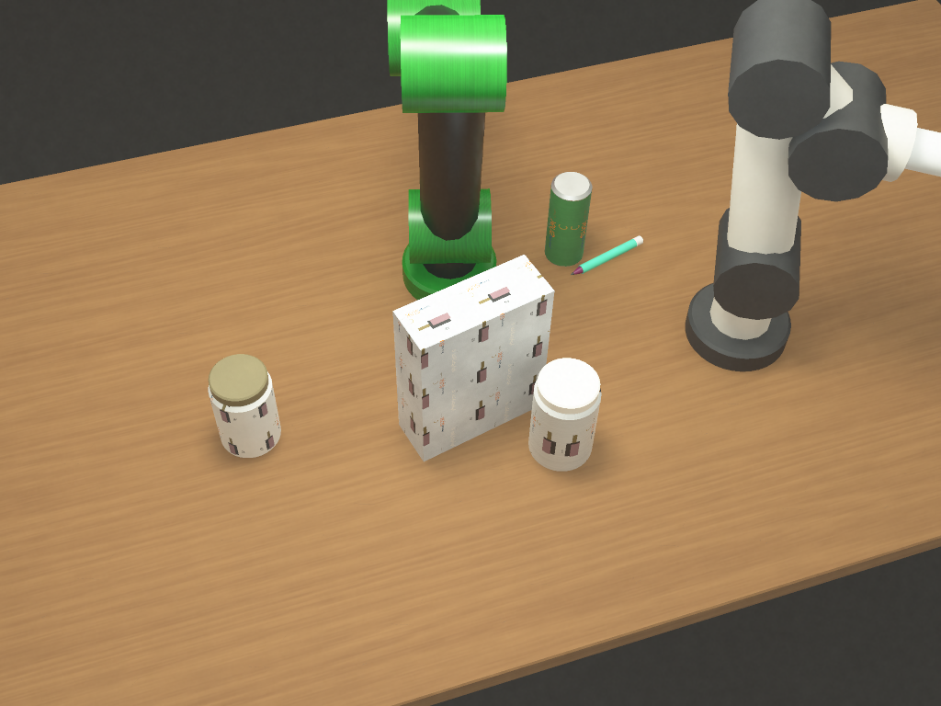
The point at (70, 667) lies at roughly 1.2 metres from the camera.
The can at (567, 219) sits 1.5 metres from the camera.
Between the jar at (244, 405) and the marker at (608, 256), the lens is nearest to the jar.
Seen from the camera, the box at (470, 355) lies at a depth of 1.3 metres.
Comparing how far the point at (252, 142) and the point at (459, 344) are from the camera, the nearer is the point at (459, 344).
